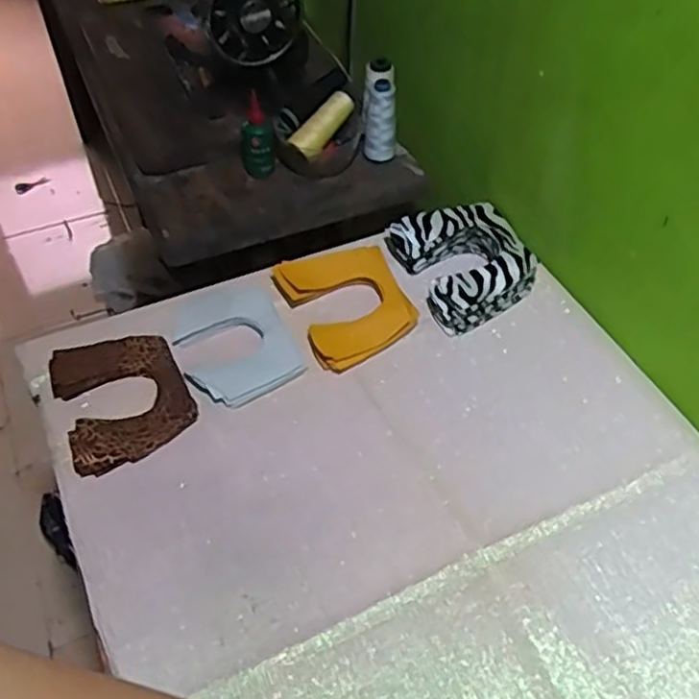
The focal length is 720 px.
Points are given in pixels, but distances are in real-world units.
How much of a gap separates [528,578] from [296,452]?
24.6 centimetres

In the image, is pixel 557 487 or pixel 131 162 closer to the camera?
pixel 557 487

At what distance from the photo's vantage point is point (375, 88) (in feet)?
3.257

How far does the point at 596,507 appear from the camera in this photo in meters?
0.683

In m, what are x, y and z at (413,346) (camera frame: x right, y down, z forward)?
(0.072, -0.004, 0.814)

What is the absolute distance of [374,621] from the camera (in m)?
0.612

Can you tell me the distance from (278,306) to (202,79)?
1.614ft

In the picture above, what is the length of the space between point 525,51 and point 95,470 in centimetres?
68.3

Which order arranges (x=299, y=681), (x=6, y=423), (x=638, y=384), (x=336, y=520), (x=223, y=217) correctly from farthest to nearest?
(x=6, y=423), (x=223, y=217), (x=638, y=384), (x=336, y=520), (x=299, y=681)

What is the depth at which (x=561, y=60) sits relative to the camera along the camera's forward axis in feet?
2.626

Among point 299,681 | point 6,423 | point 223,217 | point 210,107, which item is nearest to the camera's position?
point 299,681

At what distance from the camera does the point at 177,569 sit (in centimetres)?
64.1

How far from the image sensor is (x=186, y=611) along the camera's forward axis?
2.032 ft

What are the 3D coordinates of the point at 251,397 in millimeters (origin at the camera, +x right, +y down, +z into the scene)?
(-104, 50, 761)

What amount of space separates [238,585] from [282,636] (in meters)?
0.061

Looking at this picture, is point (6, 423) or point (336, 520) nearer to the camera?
point (336, 520)

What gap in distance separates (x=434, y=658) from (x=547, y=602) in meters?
0.111

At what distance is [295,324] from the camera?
32.25 inches

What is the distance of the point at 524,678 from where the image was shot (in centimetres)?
57.8

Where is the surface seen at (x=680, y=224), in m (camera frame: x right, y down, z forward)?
(0.312, -0.118, 0.678)

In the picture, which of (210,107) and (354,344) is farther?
(210,107)

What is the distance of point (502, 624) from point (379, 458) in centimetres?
19.1

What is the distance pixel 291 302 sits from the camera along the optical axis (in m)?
0.839
